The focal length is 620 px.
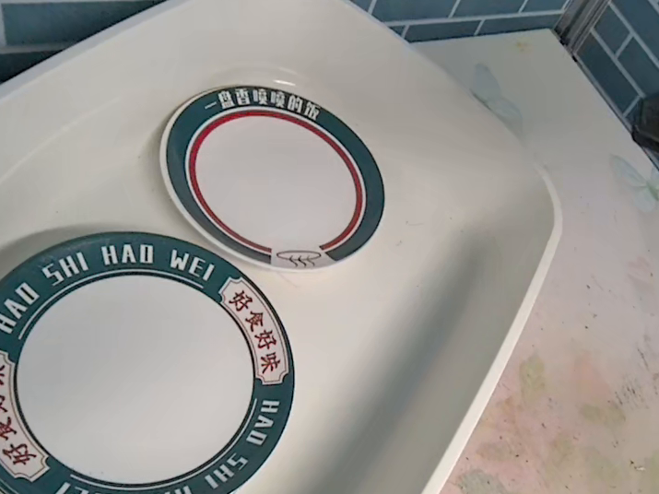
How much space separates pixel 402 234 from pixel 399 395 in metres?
0.148

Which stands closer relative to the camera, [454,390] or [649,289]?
[454,390]

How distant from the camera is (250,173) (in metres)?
0.531

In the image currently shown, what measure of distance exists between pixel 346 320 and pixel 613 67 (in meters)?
0.615

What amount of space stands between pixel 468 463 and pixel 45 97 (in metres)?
0.362

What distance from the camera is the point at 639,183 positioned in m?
0.723

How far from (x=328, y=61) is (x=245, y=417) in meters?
0.318

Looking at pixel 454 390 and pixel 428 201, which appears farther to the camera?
pixel 428 201

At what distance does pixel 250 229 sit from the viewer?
50.2 cm

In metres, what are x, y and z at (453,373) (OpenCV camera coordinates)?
(0.093, 0.089, 0.442)

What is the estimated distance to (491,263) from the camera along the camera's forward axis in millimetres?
535

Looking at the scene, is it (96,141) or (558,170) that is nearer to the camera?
(96,141)

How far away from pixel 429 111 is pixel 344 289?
0.561ft

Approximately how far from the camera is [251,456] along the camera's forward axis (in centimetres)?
37.3

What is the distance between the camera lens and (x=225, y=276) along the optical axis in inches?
17.28

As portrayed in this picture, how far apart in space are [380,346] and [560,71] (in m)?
0.501

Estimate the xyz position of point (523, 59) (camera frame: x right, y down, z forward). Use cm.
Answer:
(24.8, -21.5, 78.6)

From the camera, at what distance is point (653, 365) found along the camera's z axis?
0.563 meters

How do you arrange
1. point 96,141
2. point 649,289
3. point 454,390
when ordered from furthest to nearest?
1. point 649,289
2. point 96,141
3. point 454,390

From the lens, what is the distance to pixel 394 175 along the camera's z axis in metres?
0.583

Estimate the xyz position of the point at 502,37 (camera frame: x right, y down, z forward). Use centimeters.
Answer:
(22.3, -24.0, 79.3)

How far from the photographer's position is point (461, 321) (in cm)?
50.0

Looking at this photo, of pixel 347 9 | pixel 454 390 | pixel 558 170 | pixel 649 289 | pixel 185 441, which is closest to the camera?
pixel 185 441
